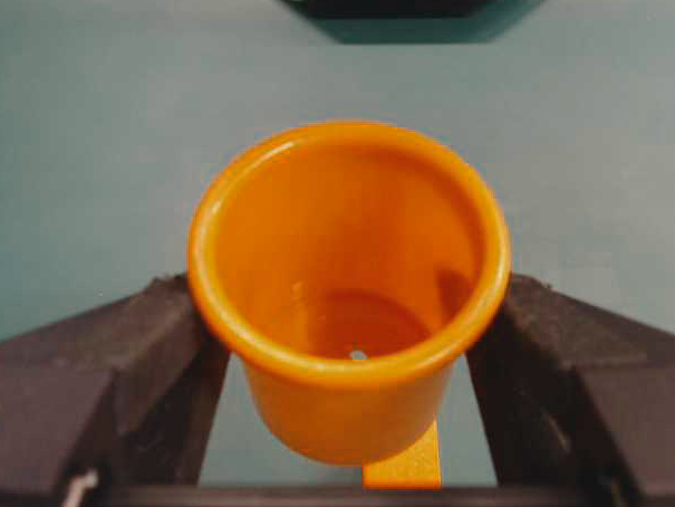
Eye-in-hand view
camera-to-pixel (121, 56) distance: 0.37 m.
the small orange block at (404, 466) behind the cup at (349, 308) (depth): 0.04 m.
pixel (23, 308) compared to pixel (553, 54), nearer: Pixel (23, 308).
